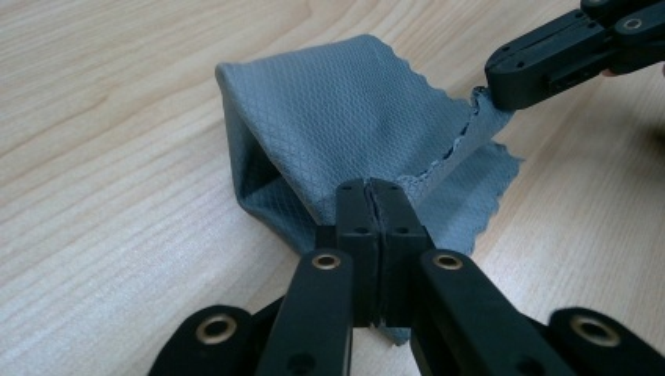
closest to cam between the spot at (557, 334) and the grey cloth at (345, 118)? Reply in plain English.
The spot at (557, 334), I think.
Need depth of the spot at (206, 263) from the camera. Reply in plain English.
12.9 cm or so.
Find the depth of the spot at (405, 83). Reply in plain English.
16.0 cm from the camera.
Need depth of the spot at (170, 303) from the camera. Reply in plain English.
Somewhere near 12.1 cm.
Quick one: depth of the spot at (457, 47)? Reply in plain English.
Estimated at 22.1 cm.
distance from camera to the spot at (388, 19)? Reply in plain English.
The camera is 22.4 cm from the spot at (388, 19).
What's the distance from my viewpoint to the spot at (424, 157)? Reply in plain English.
Its depth is about 13.4 cm.
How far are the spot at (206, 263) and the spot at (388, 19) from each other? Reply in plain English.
About 18.9 cm.
